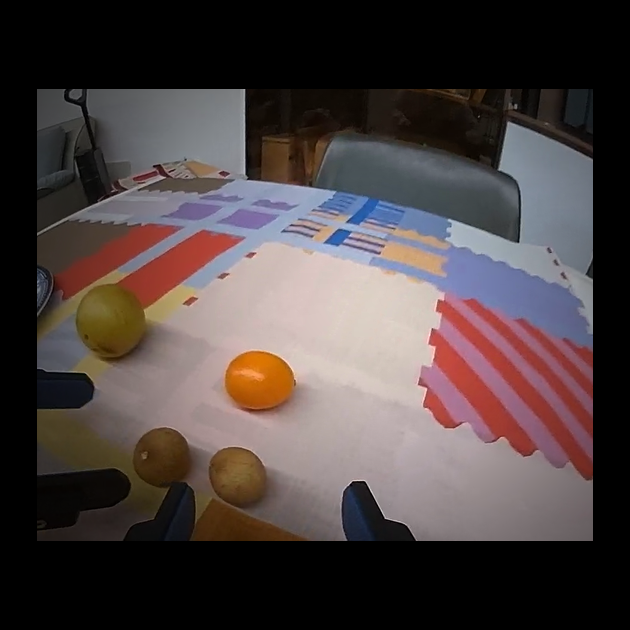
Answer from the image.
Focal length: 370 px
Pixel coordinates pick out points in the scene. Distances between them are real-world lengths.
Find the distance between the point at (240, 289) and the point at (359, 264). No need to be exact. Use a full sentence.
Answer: A straight line from the point at (240, 289) to the point at (359, 264) would be 5 inches long.
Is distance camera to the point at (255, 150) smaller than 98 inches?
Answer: Yes
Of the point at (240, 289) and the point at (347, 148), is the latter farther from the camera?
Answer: Yes
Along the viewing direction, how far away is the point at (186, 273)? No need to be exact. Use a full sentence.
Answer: In this image, the depth of the point at (186, 273) is roughly 13 inches.
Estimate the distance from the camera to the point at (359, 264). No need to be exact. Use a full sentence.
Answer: From the look of it, the point at (359, 264) is 14 inches from the camera.
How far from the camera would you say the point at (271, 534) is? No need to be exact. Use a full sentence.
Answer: From the viewpoint of this photo, the point at (271, 534) is 5 inches away.
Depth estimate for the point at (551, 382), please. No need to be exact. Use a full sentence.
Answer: Seen from the camera, the point at (551, 382) lies at a depth of 10 inches.
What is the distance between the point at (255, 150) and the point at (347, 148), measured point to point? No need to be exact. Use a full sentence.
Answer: The distance from the point at (255, 150) to the point at (347, 148) is 30 inches.
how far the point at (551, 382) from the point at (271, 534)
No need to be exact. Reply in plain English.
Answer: Straight-line distance, the point at (551, 382) to the point at (271, 534): 10 inches.
